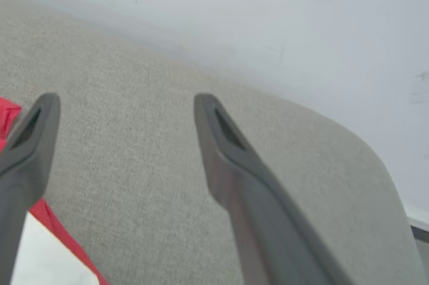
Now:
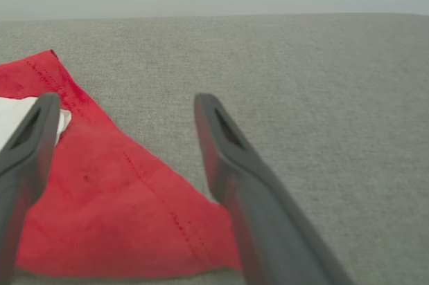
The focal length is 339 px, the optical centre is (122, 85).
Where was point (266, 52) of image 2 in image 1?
[147, 129]
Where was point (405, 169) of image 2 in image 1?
out of view
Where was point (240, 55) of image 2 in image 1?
[120, 124]
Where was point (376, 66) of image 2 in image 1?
hidden
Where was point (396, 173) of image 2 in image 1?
out of view
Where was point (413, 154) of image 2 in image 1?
out of view
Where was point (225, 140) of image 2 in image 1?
on the gripper
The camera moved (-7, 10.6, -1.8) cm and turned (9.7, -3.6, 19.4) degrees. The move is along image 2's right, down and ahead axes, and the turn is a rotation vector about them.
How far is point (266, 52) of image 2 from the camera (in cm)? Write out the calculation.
Match in image 1: (147, 129)
Lens distortion: small
Corrected for the turn = (147, 129) rotated by (-9.7, 3.6, -19.4) degrees = (193, 174)
Disparity in y = 174 - 52 = 122 px
Pixels from centre = 174 - 85 = 89 px
Depth = (focal length * move down - pixels from centre * move ahead) / disparity = (339 * 10.6 - 89 * (-1.8)) / 122 = (3593.4 - (-160.2)) / 122 = 3753.6 / 122 = 30.8 cm
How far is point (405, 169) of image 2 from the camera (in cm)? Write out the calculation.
Match in image 1: out of view, so can't triangulate
Depth by eye ~ 19.5 cm
